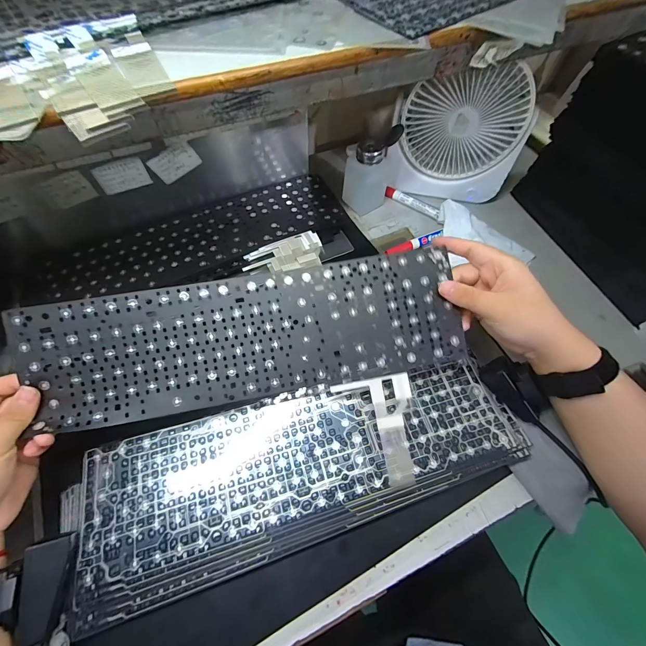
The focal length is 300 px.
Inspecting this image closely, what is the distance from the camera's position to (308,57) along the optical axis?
9.28 inches

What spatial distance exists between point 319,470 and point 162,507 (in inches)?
6.05

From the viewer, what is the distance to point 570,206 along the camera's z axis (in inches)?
17.95

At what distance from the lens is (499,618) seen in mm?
433

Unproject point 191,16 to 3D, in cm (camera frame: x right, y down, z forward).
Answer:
(-11.2, -26.2, 26.0)

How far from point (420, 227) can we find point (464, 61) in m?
0.227

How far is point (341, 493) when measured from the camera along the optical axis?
29.7cm

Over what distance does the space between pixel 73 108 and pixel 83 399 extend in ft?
0.791

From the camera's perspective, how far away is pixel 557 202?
473 millimetres

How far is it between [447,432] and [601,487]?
0.160m

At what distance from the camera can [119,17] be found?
0.816ft

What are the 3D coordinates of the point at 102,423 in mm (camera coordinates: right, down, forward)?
(-207, 95, 286)

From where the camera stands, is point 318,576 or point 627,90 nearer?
point 318,576

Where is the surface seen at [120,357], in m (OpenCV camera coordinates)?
(-0.196, 0.033, 0.296)

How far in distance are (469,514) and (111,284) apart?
508 millimetres

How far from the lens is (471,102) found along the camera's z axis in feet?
1.319

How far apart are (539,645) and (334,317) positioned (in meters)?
0.535

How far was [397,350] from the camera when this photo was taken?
0.317 metres

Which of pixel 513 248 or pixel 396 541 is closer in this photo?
pixel 396 541

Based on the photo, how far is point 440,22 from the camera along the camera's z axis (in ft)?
0.876

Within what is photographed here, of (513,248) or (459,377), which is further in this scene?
(513,248)
